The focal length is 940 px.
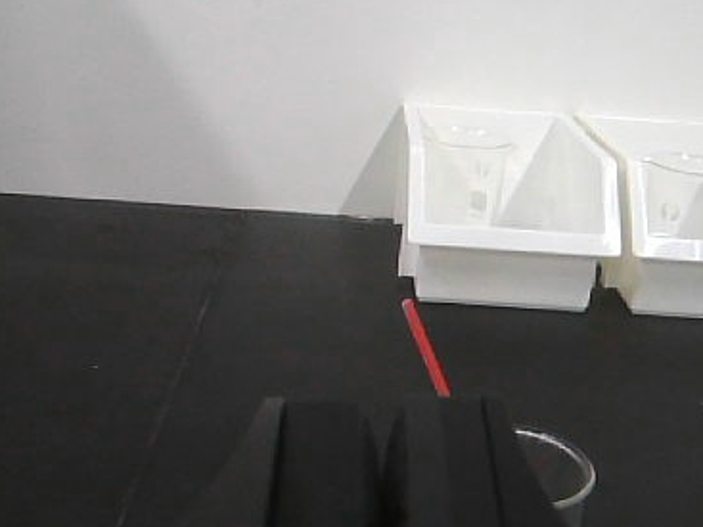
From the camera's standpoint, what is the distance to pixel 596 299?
0.731 meters

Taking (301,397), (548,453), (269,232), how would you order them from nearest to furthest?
1. (548,453)
2. (301,397)
3. (269,232)

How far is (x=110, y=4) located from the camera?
2.735 ft

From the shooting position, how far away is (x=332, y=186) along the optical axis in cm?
88.7

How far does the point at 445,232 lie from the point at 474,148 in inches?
5.06

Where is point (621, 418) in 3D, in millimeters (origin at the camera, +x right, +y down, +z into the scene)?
(160, 92, 563)

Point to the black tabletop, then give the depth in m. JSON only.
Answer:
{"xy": [22, 378], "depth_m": 0.565}

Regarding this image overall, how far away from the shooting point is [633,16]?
0.836 m

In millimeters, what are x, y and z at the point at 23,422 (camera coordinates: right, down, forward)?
(-175, 85, 521)

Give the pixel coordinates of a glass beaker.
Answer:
(562,478)

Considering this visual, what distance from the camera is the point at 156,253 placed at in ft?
2.510

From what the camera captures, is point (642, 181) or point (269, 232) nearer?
point (642, 181)

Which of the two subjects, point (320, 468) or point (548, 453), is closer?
point (320, 468)

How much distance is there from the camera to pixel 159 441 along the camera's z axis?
0.510 meters

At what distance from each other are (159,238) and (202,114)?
13.6 centimetres

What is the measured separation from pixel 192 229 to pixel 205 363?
0.815ft

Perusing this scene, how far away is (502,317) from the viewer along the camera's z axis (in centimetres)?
68.8

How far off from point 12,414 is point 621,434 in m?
0.340

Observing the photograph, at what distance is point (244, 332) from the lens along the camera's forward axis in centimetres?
64.0

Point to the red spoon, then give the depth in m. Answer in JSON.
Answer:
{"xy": [428, 347], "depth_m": 0.624}
